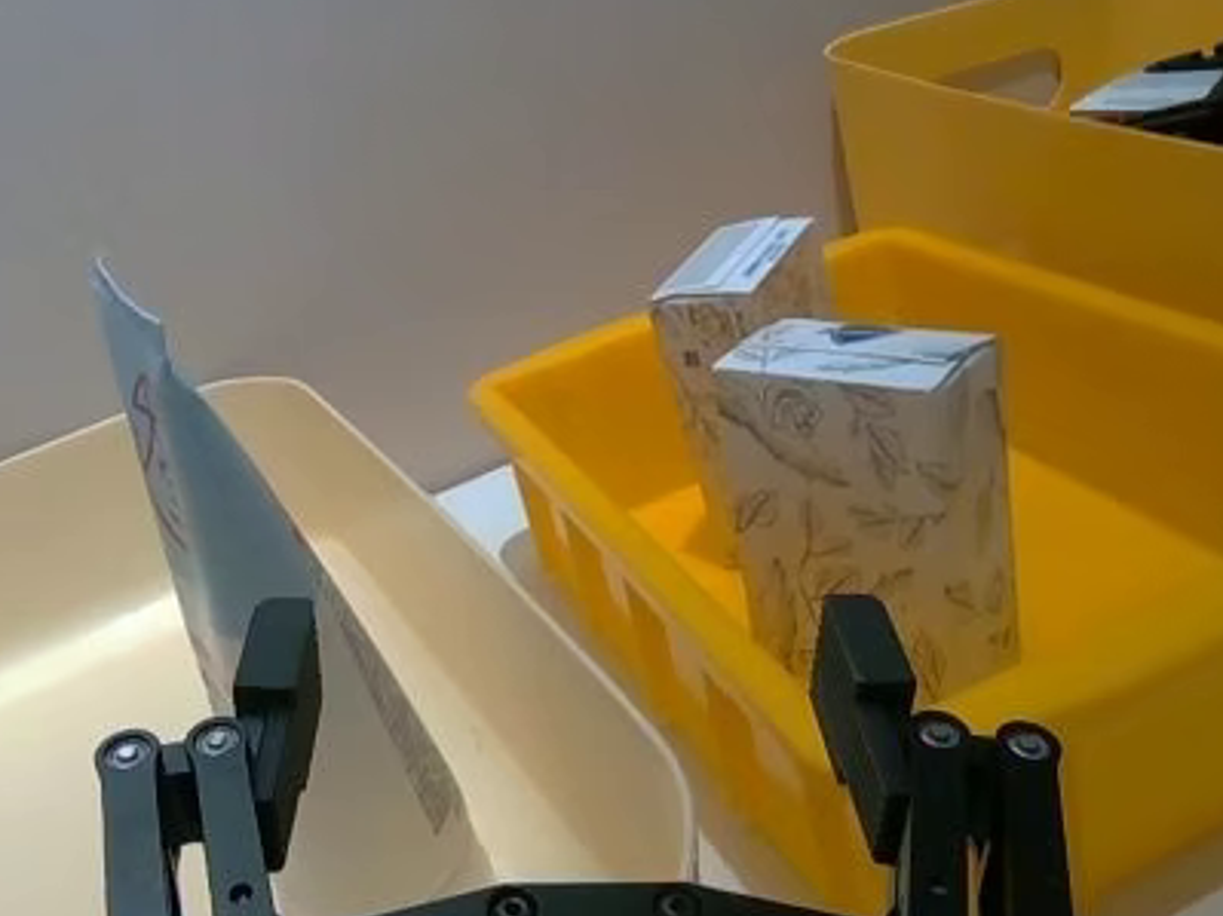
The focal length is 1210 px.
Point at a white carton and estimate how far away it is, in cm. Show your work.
Pixel: (859, 433)
Endpoints: (735, 519), (1007, 498)
Apparent size = √((1007 - 735)² + (519 - 498)²) = 273 px
Real size ≈ 6.7 cm
Depth = focal length × real size / apparent size = 1210 × 6.7 / 273 = 29.7 cm
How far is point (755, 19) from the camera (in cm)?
50.6
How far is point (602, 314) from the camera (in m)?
0.524
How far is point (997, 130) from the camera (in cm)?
41.8
